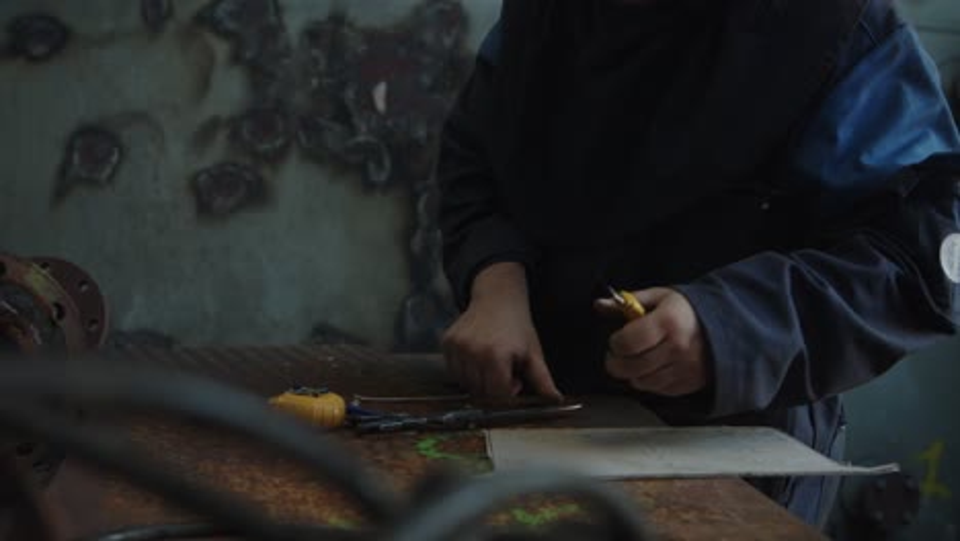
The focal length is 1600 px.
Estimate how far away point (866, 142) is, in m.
2.198
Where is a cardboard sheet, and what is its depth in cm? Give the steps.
Location: (667, 451)
Endpoints: (487, 443), (897, 468)
Apparent span = √((897 - 487)² + (468 - 443)²) = 411 px
Real span ≈ 50.0 cm
Depth = focal length × real span / apparent span = 1600 × 50.0 / 411 = 194.6 cm
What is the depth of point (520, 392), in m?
2.314
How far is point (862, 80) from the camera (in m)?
2.201
